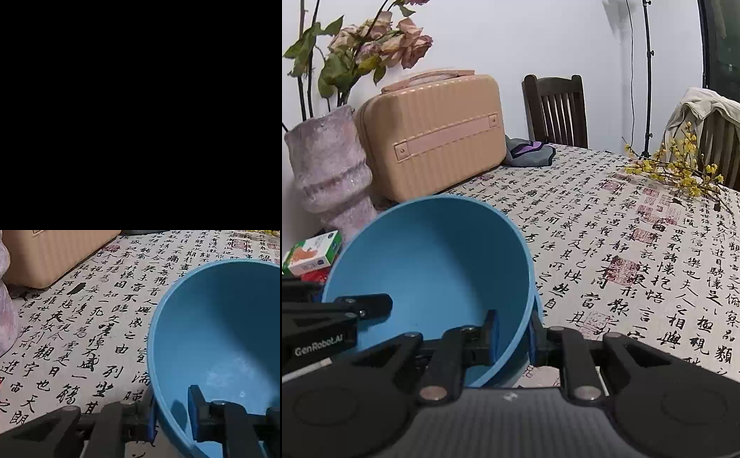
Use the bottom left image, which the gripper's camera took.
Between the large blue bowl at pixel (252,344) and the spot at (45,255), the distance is 35 centimeters.
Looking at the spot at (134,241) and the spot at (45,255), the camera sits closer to the spot at (45,255).
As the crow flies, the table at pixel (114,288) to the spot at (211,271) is 28 centimeters.
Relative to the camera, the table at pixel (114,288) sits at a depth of 43 centimeters.
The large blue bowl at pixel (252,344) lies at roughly 20 centimeters from the camera.
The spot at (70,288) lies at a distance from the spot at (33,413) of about 25 centimeters.
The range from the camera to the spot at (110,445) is 7 centimeters.
